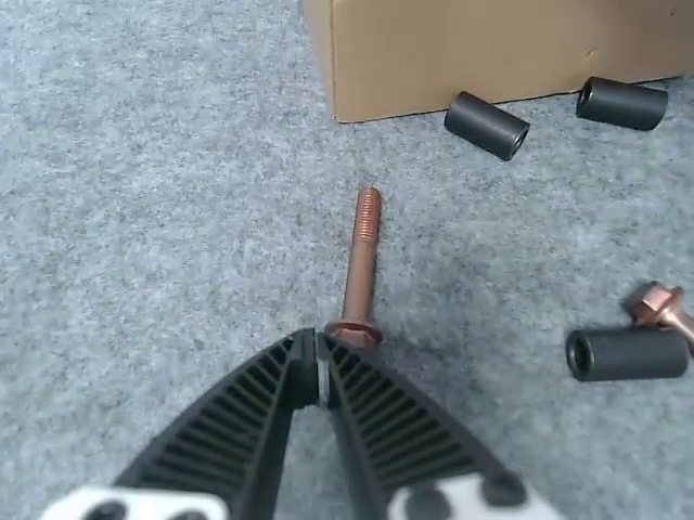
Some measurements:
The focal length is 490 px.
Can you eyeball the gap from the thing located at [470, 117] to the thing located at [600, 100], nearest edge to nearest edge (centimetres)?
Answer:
3.7
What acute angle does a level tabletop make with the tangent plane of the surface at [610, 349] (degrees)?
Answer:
3
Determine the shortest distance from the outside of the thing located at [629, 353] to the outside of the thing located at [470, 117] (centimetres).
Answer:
8.3
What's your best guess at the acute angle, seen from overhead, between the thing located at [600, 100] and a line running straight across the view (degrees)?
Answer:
17
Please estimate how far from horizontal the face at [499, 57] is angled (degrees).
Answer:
88
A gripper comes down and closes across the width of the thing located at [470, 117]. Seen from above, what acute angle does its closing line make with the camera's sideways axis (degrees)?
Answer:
54
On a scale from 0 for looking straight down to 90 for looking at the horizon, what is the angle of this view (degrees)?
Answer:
28
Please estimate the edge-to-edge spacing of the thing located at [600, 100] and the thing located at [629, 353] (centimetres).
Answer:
10.7
